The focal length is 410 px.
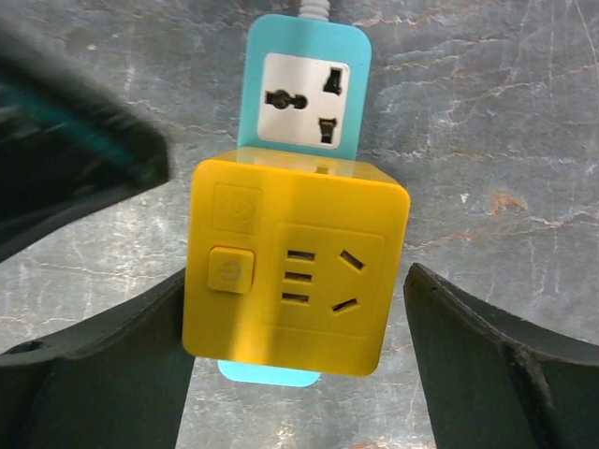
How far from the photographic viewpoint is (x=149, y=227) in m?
0.203

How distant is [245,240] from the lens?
10.8cm

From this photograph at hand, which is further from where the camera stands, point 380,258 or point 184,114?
point 184,114

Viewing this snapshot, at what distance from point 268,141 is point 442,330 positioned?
0.325 feet

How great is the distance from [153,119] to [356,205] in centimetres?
12.8

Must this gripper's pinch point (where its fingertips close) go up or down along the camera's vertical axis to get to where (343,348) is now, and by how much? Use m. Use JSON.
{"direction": "down", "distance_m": 0.018}

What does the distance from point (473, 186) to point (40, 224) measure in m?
0.184

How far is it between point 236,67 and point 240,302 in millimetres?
121

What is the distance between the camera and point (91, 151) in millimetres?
79

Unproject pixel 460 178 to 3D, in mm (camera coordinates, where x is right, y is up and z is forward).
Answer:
(80, 23, 199)

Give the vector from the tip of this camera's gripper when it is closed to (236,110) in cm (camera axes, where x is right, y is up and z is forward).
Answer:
(-3.2, 7.1, 4.2)

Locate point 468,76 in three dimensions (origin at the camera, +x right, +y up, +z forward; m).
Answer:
(0.080, 0.070, 0.189)

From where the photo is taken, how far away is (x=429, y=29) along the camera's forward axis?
18.4cm

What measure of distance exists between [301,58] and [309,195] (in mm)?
78

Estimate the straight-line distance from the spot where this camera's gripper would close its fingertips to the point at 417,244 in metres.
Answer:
0.082

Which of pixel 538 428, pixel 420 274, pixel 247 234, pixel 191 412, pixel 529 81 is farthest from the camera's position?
pixel 191 412

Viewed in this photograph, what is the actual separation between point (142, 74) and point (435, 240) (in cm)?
16.3

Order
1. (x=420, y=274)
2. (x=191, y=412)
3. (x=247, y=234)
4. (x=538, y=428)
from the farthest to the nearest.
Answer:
(x=191, y=412) > (x=420, y=274) > (x=247, y=234) > (x=538, y=428)

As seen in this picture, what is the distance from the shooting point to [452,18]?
18.3cm

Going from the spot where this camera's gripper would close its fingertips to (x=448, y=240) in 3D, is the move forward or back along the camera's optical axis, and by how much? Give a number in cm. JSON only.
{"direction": "forward", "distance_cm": 5.7}

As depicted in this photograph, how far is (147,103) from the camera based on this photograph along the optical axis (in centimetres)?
19.0

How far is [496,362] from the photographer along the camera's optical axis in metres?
0.076

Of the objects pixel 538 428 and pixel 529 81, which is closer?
pixel 538 428

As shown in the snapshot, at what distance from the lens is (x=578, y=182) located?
0.656 feet

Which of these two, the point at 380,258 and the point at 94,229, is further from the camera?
the point at 94,229

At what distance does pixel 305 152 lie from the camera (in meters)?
0.165

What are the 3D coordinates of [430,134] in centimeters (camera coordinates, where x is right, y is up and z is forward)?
(6.4, 4.4, 19.4)
